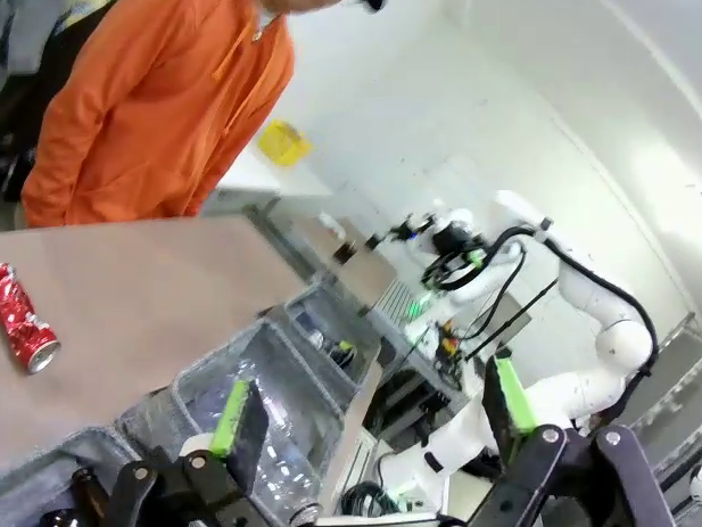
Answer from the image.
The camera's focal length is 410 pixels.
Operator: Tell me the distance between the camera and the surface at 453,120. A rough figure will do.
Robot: The depth is 10 feet.
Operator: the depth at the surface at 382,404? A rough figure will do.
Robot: The depth is 8 feet.
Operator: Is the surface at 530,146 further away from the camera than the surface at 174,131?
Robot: Yes
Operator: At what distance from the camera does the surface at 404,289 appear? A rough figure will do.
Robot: Somewhere near 9 feet.
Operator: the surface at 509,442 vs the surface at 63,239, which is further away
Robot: My answer is the surface at 63,239.
